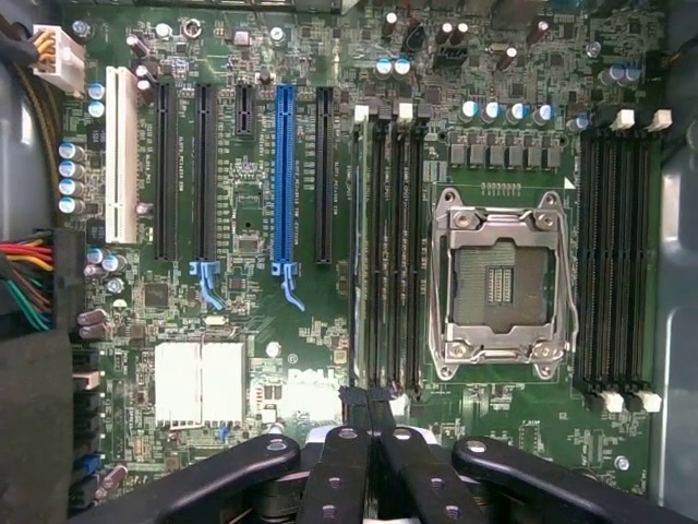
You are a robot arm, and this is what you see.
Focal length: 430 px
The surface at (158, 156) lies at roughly 21.5 centimetres from the camera.
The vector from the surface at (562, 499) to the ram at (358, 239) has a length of 16.1 centimetres.
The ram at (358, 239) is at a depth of 22.8 centimetres.
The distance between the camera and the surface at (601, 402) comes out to 22.0 centimetres.
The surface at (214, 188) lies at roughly 22.3 centimetres from the camera.
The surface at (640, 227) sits 23.3 centimetres from the camera.
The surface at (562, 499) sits 8.3 centimetres from the camera.
